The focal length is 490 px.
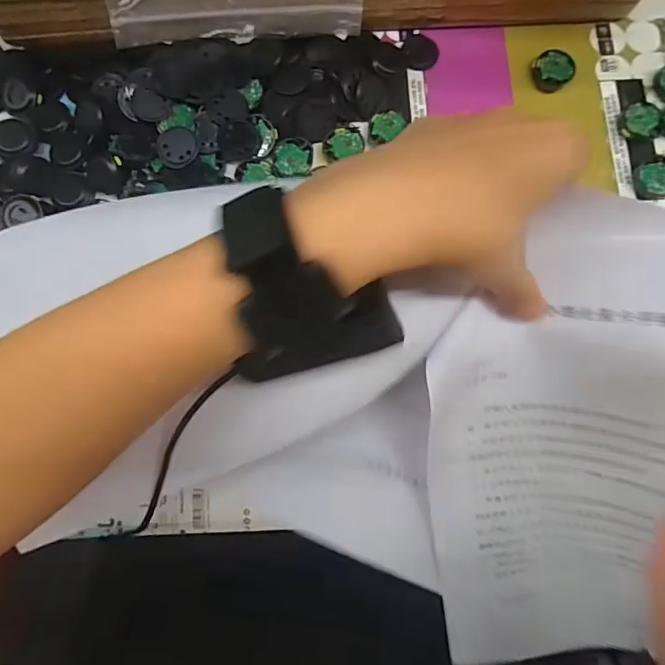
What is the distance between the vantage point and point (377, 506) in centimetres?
34.9

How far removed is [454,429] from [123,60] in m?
0.35

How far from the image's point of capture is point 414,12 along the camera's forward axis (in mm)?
349

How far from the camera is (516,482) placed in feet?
1.03

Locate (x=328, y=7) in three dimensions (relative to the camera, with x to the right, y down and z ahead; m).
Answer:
(-0.003, -0.231, 0.319)

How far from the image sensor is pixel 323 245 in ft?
0.49

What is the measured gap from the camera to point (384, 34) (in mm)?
365

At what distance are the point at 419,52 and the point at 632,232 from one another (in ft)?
0.77

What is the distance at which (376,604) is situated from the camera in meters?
0.38

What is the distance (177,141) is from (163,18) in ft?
0.27

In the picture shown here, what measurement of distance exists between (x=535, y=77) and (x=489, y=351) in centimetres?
23.8

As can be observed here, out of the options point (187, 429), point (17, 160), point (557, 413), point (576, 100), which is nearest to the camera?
point (187, 429)

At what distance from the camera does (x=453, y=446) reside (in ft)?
0.99

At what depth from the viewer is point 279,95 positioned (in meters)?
0.34

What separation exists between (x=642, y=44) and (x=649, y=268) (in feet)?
0.88

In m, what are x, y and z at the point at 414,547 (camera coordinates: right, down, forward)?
(0.053, 0.140, 0.350)

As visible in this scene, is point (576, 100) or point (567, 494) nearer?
point (567, 494)

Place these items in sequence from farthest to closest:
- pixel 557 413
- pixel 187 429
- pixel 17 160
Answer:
pixel 17 160 > pixel 557 413 > pixel 187 429

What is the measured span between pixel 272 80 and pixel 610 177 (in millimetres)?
266

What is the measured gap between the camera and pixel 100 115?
1.090ft

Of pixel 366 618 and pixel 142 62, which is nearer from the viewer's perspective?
pixel 142 62

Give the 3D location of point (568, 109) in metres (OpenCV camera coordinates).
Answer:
(0.178, -0.172, 0.365)

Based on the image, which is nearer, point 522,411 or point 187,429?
point 187,429
